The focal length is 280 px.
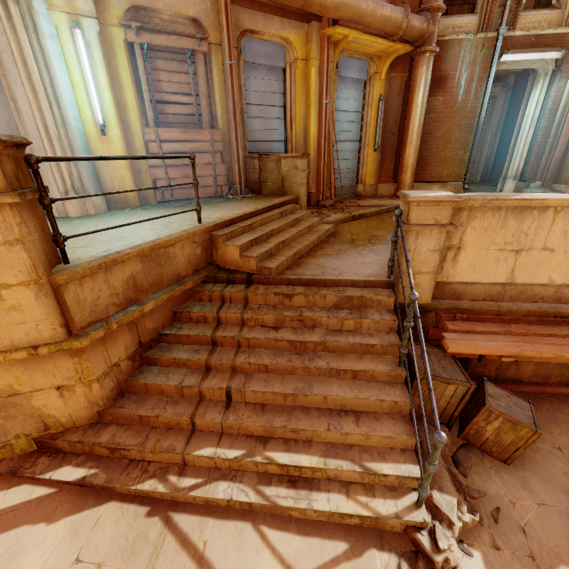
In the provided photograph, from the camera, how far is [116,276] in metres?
3.25

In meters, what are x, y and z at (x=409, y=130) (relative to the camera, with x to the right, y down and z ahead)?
(3.92, -4.85, 8.94)

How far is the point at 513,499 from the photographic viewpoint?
3072 millimetres

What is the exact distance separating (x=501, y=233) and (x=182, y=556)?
495 cm

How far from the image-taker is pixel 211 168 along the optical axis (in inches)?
270

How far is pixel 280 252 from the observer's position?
4.85 metres

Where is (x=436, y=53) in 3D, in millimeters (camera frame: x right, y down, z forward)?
(4383, -6671, 8227)

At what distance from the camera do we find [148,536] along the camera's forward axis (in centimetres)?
266

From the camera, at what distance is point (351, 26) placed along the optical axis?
7516 mm

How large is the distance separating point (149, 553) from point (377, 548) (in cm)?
206

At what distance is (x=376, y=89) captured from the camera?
8820mm

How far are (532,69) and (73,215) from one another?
1447 centimetres

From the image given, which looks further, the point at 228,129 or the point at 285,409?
the point at 228,129

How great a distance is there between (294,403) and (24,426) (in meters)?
3.05

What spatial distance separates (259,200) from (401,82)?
21.4 feet

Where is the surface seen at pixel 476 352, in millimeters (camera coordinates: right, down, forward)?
(2357, 833, 3484)

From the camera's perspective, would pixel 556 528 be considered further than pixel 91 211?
No

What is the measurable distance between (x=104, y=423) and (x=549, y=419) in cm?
598

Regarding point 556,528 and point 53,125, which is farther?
point 53,125

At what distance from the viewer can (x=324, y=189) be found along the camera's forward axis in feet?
27.9

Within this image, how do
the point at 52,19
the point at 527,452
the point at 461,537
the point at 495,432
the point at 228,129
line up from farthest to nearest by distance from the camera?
the point at 228,129, the point at 52,19, the point at 527,452, the point at 495,432, the point at 461,537

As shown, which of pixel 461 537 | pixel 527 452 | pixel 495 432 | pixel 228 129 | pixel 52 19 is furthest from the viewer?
pixel 228 129

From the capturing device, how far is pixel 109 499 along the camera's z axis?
116 inches
